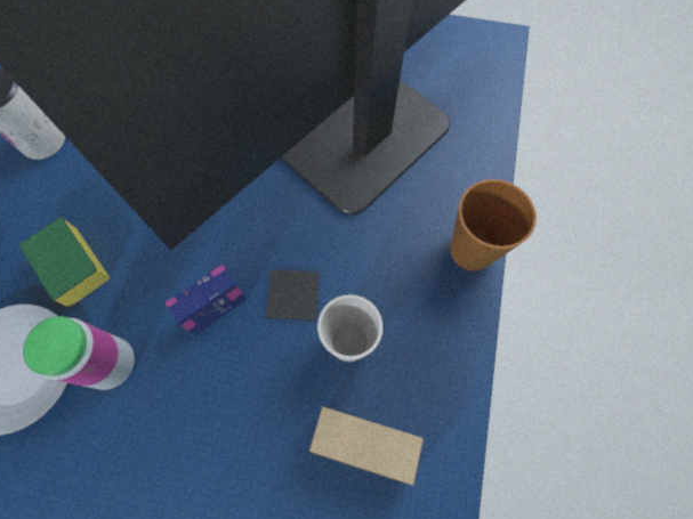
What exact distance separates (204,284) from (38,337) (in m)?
0.170

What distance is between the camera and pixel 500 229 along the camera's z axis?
2.049ft

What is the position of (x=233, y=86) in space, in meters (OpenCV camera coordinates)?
(-0.097, -0.148, 0.411)

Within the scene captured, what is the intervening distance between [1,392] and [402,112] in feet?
2.086

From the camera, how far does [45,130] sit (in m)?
0.659

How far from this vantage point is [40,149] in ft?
2.214

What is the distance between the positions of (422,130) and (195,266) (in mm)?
370

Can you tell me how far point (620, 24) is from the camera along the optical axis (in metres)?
1.905

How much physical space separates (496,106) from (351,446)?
52.0 cm

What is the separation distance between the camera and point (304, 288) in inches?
24.80

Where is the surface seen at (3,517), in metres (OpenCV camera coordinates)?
(-0.379, 0.285, 0.544)

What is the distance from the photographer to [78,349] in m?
0.475

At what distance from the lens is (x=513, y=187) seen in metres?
0.560

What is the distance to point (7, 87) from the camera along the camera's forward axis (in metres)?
0.592

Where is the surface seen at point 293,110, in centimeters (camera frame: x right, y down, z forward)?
(-5.6, -15.8, 51.1)

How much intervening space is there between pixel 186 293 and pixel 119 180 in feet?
0.651

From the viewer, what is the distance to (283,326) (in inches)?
24.31

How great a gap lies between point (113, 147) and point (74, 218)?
1.213 feet
